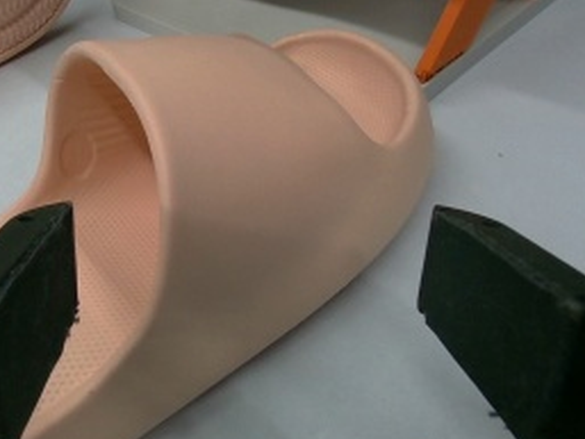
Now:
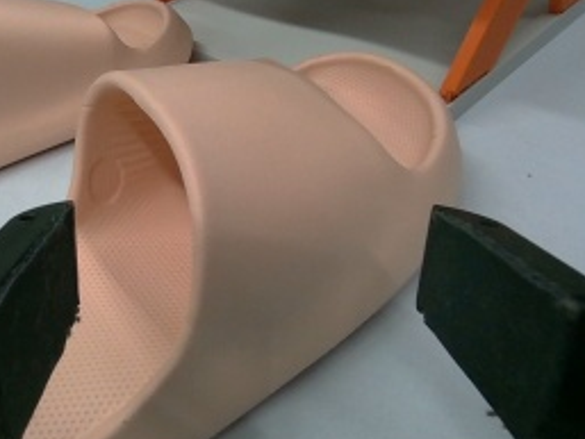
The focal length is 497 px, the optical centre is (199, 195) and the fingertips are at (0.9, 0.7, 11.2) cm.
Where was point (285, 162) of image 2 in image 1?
[256, 139]
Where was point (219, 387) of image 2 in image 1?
[187, 360]
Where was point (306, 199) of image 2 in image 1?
[277, 177]
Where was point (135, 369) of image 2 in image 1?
[102, 341]
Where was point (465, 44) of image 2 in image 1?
[440, 24]
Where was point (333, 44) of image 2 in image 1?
[310, 23]
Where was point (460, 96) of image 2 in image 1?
[435, 76]
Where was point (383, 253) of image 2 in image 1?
[356, 233]
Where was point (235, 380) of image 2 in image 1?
[202, 353]
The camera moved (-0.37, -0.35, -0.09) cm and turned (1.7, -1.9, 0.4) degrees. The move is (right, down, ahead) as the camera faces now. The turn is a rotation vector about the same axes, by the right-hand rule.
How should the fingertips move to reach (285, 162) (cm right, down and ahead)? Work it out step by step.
Match in image 1: (256, 139)
Lens distortion: small
Without the rotation = (256, 139) rotated by (-1.7, 1.9, -0.4) degrees = (272, 153)
Shift in x = 272 - 285 = -13 px
Pixels from centre = 272 - 199 = 73 px
Depth = (focal length * move right - pixels from centre * move ahead) / shift = (497 * (-0.37) - 73 * (-0.09)) / (-13) = (-183.89 - (-6.57)) / (-13) = -177.32 / (-13) = 13.6 cm
Right of the camera = (x - centre x) * depth / focal length = (285 - 199) * 13.6 / 497 = 2.4 cm
Down from the camera = (y - centre y) * depth / focal length = (162 - 195) * 13.6 / 497 = -0.9 cm
From the fingertips = (right, down, depth) - fingertips = (2.4, -0.9, 13.6) - (0.9, 0.7, 11.2) = (1.5, -1.6, 2.4) cm
Would closing now pinch that exact spot? no
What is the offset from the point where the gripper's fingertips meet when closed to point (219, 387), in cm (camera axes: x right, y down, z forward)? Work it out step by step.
Match in image 1: (187, 360)
Lens distortion: small
Without the rotation = (187, 360) rotated by (-1.7, 1.9, -0.4) degrees = (205, 377)
Shift in x = 205 - 219 = -14 px
Pixels from centre = 205 - 199 = 6 px
Depth = (focal length * move right - pixels from centre * move ahead) / shift = (497 * (-0.37) - 6 * (-0.09)) / (-14) = (-183.89 - (-0.54)) / (-14) = -183.35 / (-14) = 13.1 cm
Right of the camera = (x - centre x) * depth / focal length = (219 - 199) * 13.1 / 497 = 0.5 cm
Down from the camera = (y - centre y) * depth / focal length = (387 - 195) * 13.1 / 497 = 5.1 cm
From the fingertips = (right, down, depth) - fingertips = (0.5, 5.1, 13.1) - (0.9, 0.7, 11.2) = (-0.4, 4.4, 1.9) cm
Would closing now pinch that exact spot? no
